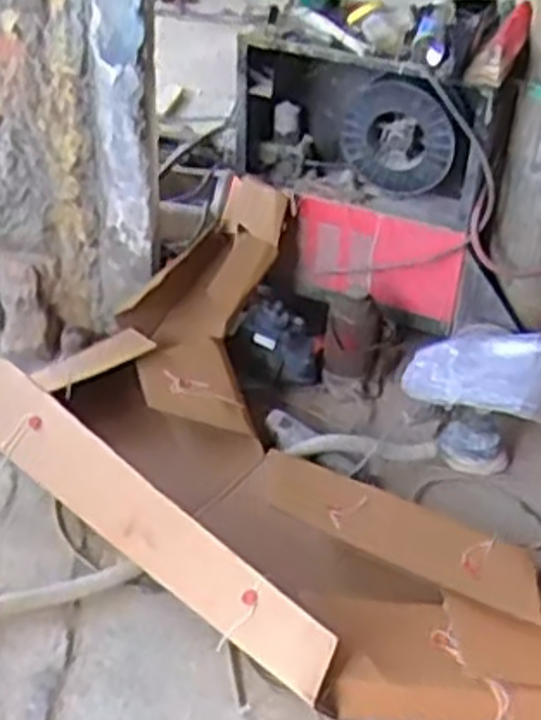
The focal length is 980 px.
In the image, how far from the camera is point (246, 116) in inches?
89.94

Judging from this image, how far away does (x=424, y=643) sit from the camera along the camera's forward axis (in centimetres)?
157.7

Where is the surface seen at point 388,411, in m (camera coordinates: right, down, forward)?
(0.268, 0.118, 2.218)

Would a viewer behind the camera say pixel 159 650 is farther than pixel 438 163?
No

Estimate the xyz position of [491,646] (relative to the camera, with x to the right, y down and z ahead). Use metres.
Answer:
(0.358, 0.464, 1.573)

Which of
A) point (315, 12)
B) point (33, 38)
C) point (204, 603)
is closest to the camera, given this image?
point (204, 603)

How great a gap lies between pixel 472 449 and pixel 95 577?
2.625 ft

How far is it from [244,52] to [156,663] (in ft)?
4.303

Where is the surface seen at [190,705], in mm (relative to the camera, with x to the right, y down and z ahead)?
(-129, 562, 1584)

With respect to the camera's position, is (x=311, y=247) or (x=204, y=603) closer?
(x=204, y=603)

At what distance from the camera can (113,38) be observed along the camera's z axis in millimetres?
1954

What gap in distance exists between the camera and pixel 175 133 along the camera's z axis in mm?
2778

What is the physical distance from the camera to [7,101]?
1.987m

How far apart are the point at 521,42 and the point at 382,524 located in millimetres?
965

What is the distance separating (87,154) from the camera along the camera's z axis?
6.765 ft

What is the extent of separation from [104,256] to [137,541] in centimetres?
79.7

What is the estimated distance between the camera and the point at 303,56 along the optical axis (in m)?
2.103

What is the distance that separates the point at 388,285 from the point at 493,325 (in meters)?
0.258

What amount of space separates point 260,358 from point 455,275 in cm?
46.9

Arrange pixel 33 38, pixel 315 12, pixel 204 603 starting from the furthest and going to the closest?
pixel 315 12, pixel 33 38, pixel 204 603

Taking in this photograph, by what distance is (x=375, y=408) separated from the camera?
2.215 metres

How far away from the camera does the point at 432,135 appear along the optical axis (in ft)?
6.723

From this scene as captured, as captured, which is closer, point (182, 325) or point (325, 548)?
point (325, 548)
